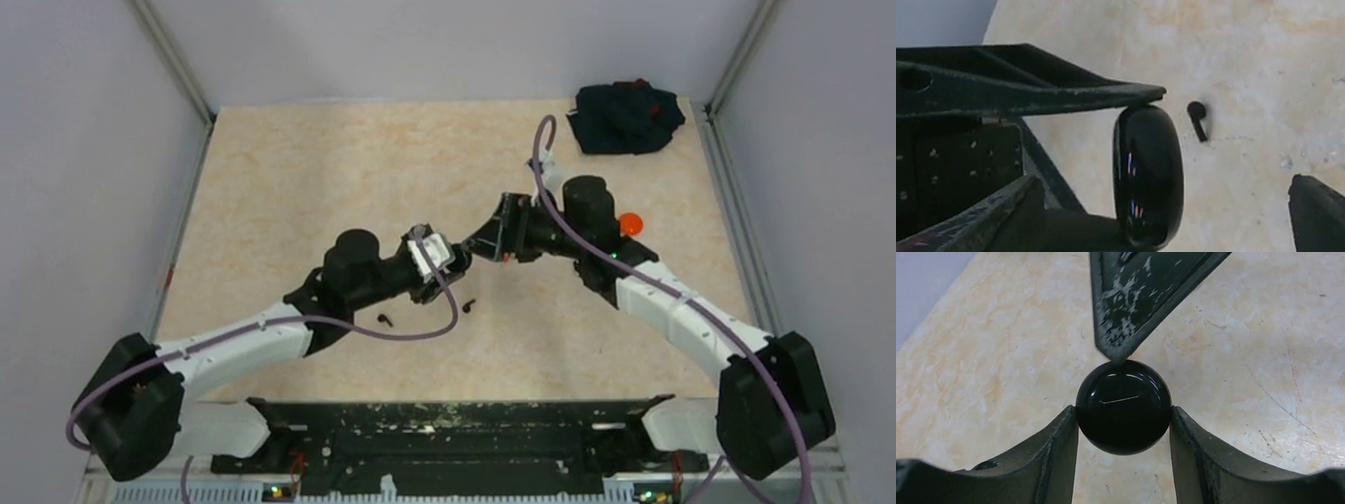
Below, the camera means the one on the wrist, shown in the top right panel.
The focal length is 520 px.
Need the left-right offset of the case near (1150, 176) wrt the fingertips. Left 0.6 centimetres.
What's the forward offset of the case near (1150, 176) from the fingertips along the tool axis? Roughly 0.6 centimetres.
